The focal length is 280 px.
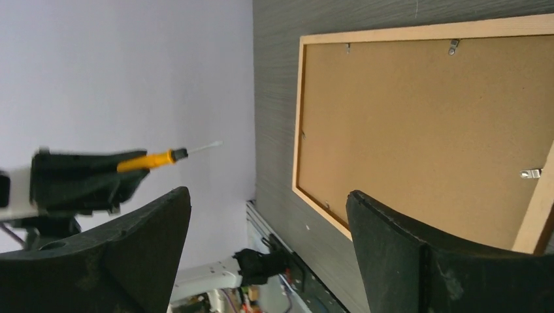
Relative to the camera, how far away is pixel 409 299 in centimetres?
8.1

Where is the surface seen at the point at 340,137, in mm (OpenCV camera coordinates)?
(116, -40, 495)

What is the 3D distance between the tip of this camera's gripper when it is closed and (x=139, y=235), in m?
0.07

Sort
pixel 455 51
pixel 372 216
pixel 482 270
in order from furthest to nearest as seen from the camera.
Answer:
pixel 455 51 → pixel 372 216 → pixel 482 270

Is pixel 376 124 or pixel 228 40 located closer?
pixel 376 124

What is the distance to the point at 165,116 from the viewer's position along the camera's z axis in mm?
838

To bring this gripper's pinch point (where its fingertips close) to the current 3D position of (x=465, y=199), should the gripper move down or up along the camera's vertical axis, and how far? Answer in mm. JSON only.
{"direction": "down", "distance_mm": 26}

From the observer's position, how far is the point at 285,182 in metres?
0.74

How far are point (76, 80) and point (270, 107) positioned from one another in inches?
19.87

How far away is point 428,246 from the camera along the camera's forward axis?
0.07 metres

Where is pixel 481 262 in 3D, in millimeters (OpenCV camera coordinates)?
(40, 20, 53)

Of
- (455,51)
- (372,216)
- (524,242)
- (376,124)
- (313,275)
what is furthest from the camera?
(313,275)

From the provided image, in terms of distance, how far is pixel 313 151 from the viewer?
0.58m

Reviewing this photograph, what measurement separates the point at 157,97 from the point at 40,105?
27.9 centimetres

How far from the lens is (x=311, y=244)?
2.145 ft

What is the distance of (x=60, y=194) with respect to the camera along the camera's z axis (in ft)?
1.04

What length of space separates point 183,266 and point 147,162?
80.0cm

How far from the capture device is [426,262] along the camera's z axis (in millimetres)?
72

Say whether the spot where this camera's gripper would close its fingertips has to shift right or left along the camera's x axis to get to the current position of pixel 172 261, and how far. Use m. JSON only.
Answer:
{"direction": "left", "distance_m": 0.041}

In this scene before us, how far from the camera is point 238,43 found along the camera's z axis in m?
0.87

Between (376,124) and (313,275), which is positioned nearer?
(376,124)

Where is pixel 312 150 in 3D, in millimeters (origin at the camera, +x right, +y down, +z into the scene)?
(80, -20, 579)

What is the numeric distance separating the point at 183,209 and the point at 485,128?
0.986ft

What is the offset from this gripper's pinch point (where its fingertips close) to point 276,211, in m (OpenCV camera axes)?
(0.012, 0.130, 0.660)

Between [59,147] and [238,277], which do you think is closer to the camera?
[238,277]

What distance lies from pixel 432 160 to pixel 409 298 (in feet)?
1.00

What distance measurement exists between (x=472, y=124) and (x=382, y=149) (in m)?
0.13
